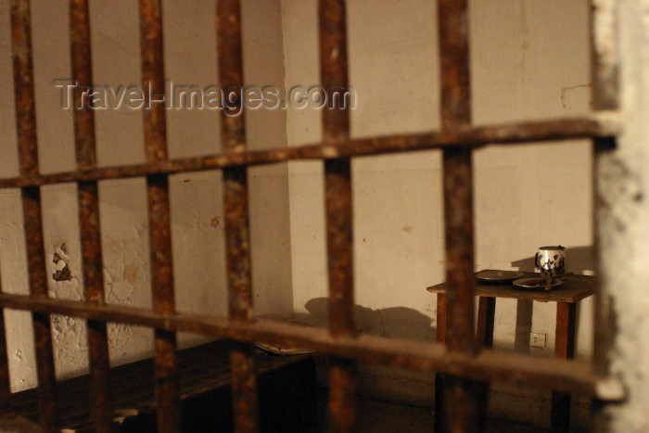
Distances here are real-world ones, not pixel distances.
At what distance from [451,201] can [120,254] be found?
2012 millimetres

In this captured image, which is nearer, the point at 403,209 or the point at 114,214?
the point at 114,214

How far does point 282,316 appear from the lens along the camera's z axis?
285cm

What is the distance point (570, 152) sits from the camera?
2.18 m

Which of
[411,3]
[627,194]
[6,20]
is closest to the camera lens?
[627,194]

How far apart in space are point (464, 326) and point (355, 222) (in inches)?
91.6

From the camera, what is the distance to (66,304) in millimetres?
832

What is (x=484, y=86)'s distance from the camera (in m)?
2.38

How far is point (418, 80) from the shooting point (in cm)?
257

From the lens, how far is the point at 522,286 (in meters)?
1.77

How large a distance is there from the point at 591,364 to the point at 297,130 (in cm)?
269

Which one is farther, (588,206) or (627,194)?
(588,206)

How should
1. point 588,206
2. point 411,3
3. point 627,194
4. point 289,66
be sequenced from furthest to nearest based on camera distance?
point 289,66 → point 411,3 → point 588,206 → point 627,194

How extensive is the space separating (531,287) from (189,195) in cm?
164

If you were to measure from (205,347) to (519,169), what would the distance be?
1.70m

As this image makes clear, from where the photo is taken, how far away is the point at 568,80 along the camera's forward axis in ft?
7.10

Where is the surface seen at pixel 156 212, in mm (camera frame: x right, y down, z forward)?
(-239, -5, 712)

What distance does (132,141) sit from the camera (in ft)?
7.49

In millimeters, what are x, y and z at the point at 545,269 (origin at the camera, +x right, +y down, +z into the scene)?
(807, 193, 1827)

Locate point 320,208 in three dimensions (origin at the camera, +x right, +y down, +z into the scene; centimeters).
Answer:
(-2, -5, 292)

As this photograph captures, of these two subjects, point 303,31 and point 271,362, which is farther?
point 303,31

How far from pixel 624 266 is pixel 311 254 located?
8.58ft

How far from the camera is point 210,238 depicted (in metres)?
2.61
